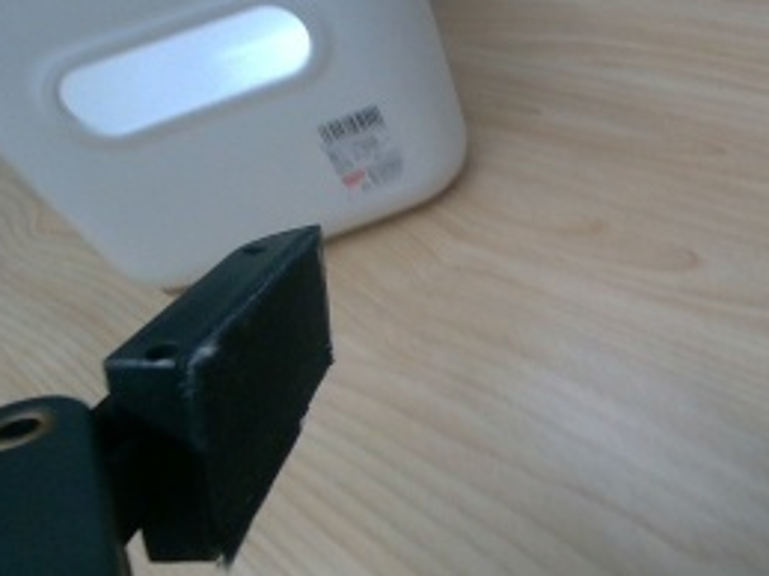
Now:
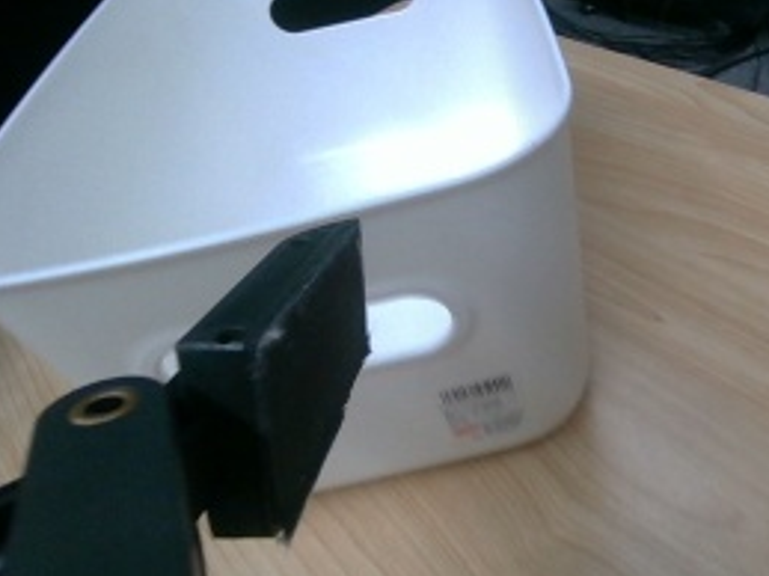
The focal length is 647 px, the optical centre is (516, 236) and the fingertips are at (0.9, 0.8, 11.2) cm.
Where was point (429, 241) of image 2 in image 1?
out of view
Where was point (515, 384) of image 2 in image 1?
[385, 119]
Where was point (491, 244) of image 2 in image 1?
out of view
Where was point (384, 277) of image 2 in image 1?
out of view
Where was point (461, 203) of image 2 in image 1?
out of view
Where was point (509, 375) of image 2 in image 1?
[377, 107]
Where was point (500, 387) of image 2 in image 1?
[372, 122]
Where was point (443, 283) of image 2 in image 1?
out of view
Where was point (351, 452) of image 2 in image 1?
[254, 207]
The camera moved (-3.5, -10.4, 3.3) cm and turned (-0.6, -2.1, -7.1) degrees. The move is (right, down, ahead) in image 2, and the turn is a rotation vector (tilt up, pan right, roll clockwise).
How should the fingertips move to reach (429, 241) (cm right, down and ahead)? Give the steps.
Match in image 1: out of view, so can't triangulate
Depth by eye ≈ 16.7 cm
Right of the camera = (x - centre x) · depth / focal length = (429 - 516) · 16.7 / 647 = -2.2 cm
Down from the camera = (y - centre y) · depth / focal length = (241 - 236) · 16.7 / 647 = 0.1 cm
From the fingertips = (right, down, depth) - fingertips = (-2.2, 0.1, 16.7) - (0.9, 0.8, 11.2) = (-3.1, -0.7, 5.5) cm
Is that point where the fingertips would close? no
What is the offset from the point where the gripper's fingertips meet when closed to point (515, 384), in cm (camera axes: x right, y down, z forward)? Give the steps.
Match in image 1: (385, 119)
Lens distortion: small
Without the rotation = (385, 119) rotated by (0.6, 2.1, 7.1) degrees = (425, 99)
Shift in y = 99 - 384 = -285 px
Pixels from centre = 99 - 236 = -137 px
Depth = (focal length · move down - pixels from centre · move ahead) / shift = (647 · (-10.4) - (-137) · 3.3) / (-285) = (-6728.8 - (-452.1)) / (-285) = -6276.7 / (-285) = 22.0 cm
Right of the camera = (x - centre x) · depth / focal length = (515 - 516) · 22.0 / 647 = 0.0 cm
Down from the camera = (y - centre y) · depth / focal length = (384 - 236) · 22.0 / 647 = 5.0 cm
From the fingertips = (right, down, depth) - fingertips = (0.0, 5.0, 22.0) - (0.9, 0.8, 11.2) = (-0.9, 4.2, 10.8) cm
Is that point where the fingertips would close? no
